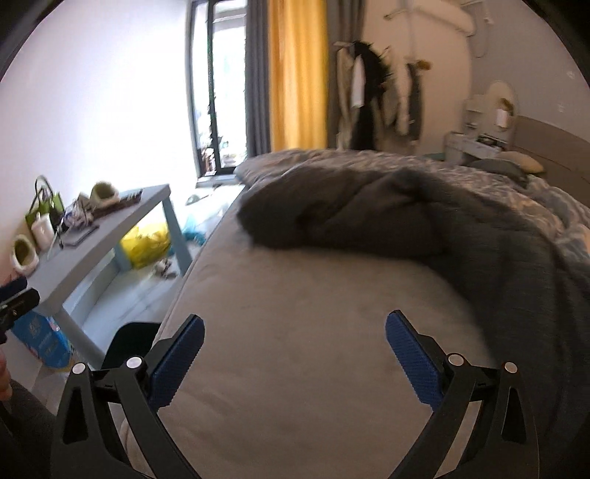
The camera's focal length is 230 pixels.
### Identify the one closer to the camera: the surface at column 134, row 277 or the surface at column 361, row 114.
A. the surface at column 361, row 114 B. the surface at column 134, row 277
B.

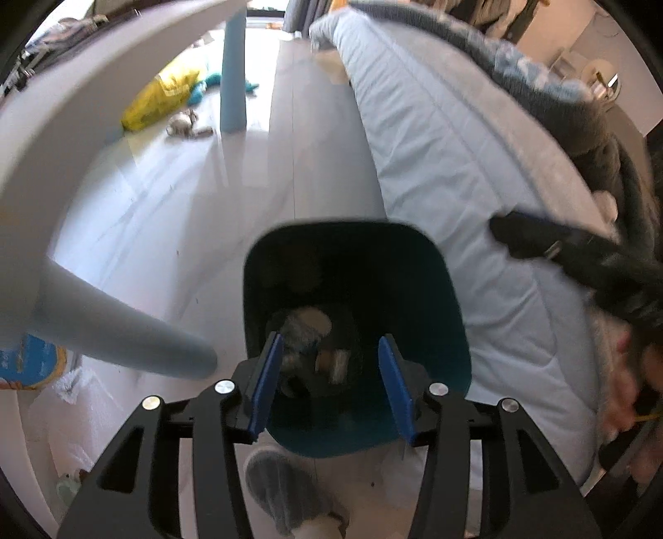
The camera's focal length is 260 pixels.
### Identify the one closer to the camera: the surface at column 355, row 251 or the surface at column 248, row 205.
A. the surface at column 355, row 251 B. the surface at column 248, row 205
A.

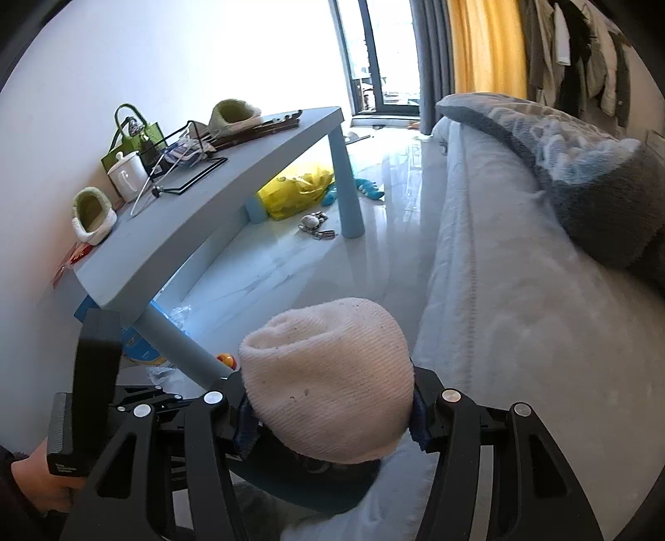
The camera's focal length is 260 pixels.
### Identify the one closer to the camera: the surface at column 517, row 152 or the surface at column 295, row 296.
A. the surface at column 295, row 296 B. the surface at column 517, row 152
B.

